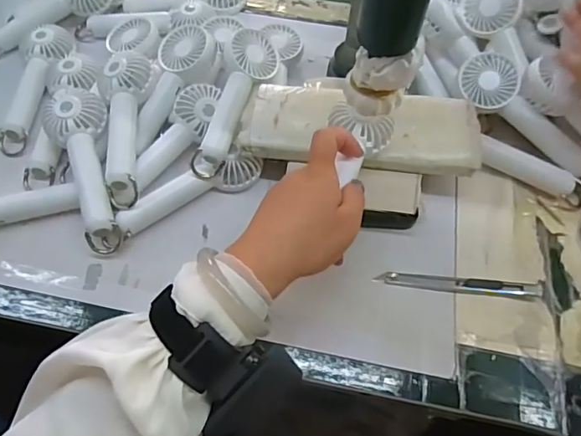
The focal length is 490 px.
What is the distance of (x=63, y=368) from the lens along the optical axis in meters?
0.316

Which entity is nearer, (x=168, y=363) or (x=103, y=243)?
(x=168, y=363)

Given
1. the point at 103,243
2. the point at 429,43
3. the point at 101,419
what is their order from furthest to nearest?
1. the point at 429,43
2. the point at 103,243
3. the point at 101,419

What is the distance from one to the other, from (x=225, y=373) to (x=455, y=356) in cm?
18.8

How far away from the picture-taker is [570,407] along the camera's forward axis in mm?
392

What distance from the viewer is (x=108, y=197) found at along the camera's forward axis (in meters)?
0.432

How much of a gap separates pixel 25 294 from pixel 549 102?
49.6 cm

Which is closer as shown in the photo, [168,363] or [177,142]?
[168,363]

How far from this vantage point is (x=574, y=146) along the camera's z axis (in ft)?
1.506

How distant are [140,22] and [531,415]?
1.706ft

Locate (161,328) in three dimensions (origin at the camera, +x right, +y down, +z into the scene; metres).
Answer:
(-0.082, 0.069, 0.313)

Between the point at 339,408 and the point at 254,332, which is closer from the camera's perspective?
the point at 254,332

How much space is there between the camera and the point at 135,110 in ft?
1.502

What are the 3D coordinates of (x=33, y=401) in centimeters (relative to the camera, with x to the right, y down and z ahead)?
(-17.0, 12.1, 33.2)

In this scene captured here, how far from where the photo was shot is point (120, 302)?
16.63 inches

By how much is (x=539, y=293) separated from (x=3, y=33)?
0.616 metres

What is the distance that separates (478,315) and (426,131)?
0.163 metres

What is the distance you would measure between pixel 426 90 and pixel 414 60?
17.8 cm

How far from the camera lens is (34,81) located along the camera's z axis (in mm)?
506

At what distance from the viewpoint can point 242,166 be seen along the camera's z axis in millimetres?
456

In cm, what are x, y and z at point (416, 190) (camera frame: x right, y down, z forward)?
(11.1, -2.5, 43.7)

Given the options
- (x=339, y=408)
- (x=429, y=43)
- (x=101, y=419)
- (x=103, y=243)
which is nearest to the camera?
(x=101, y=419)

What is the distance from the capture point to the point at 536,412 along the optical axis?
0.391 metres
